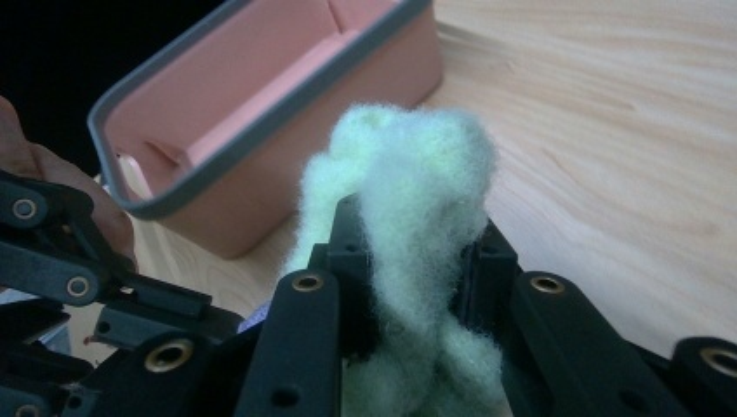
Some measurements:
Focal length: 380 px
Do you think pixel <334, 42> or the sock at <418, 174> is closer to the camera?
The sock at <418, 174>.

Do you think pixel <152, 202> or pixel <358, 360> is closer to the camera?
Pixel <358, 360>.

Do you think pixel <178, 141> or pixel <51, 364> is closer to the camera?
Pixel <51, 364>.

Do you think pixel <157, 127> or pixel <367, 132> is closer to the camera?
Pixel <367, 132>.

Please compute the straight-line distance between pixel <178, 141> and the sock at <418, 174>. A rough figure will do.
0.37 m.

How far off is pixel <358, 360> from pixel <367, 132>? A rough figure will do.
0.05 m.

